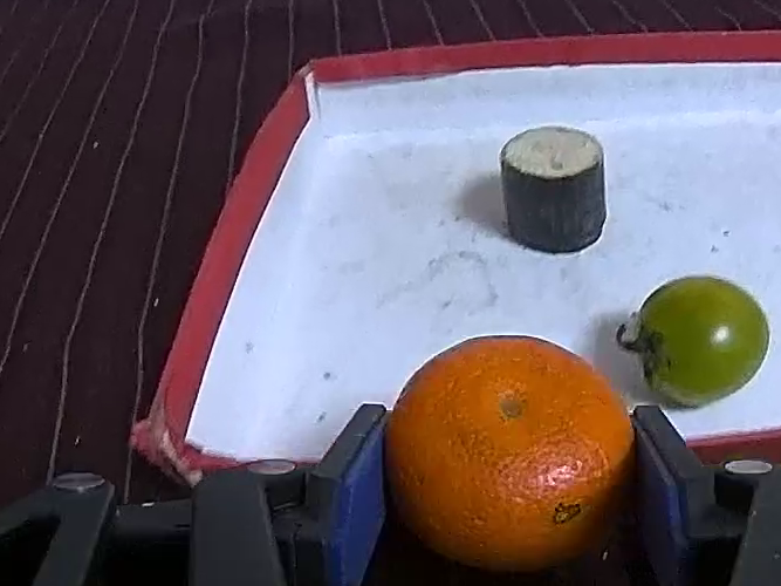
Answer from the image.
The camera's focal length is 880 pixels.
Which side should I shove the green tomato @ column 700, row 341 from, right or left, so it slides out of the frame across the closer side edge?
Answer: Left
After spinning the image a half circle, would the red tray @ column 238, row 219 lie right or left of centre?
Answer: Right
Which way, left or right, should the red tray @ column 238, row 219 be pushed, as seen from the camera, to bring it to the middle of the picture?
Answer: Right
